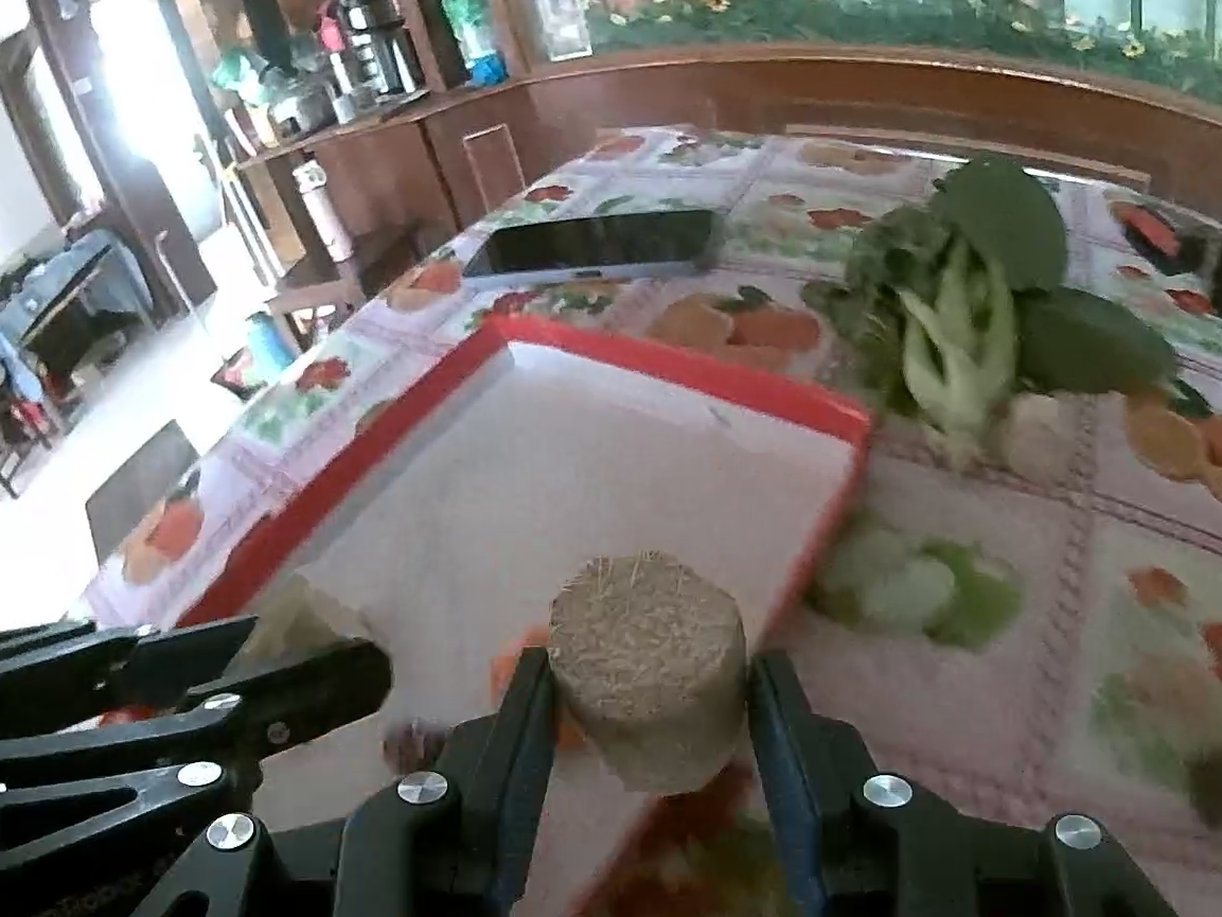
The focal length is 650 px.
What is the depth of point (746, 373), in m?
0.249
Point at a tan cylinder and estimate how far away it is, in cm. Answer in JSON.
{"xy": [648, 666], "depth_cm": 10.5}
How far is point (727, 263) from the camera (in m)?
0.374
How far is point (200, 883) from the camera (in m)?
0.053
